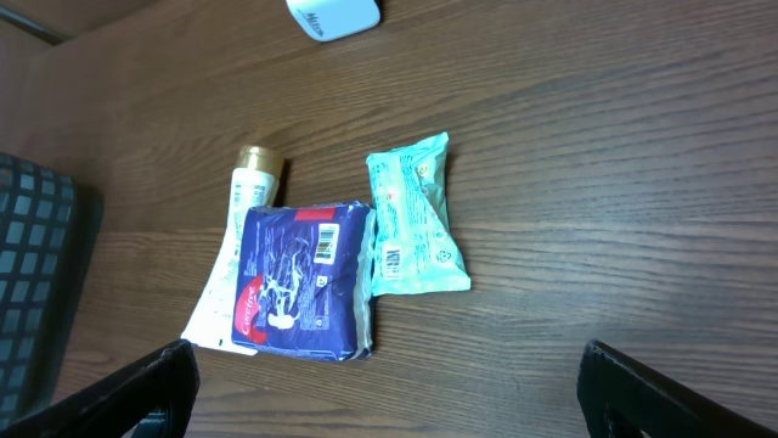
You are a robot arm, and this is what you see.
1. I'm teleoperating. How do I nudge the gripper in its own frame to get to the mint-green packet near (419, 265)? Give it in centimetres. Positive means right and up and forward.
+2.7, -9.7, +20.2
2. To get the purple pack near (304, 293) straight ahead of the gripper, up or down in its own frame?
down
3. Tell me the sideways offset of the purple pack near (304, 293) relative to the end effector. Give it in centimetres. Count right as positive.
-6.6
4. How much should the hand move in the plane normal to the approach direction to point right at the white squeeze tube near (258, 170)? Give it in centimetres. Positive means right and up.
-13.0, -5.1
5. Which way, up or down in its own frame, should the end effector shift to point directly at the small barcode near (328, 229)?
down
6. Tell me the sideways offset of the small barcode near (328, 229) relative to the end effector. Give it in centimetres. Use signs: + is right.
-4.7
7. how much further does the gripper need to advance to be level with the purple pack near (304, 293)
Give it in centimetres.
19.1
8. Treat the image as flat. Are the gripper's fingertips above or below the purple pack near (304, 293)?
Below
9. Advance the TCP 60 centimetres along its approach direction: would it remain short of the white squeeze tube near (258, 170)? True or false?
False
